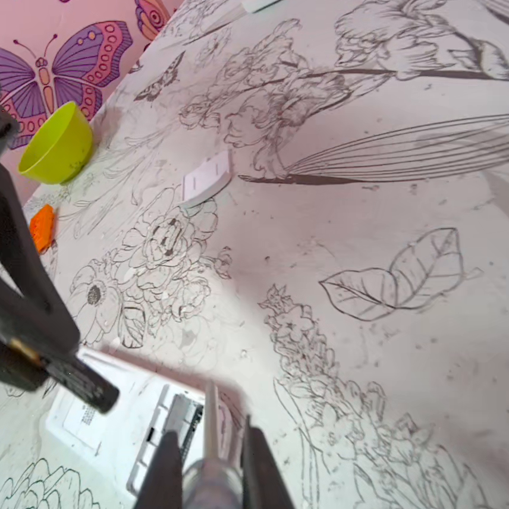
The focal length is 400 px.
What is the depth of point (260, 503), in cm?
6.6
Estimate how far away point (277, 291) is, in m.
0.23
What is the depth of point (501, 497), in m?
0.13
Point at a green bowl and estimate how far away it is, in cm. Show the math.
Location: (56, 155)
Edges: (35, 179), (85, 117)
Size in the image = √((85 - 35)² + (179 - 117)²) = 80 px
Actual size ≈ 9.5 cm
Distance from the camera = focal length · actual size / size in the image = 400 · 9.5 / 80 = 47.5 cm
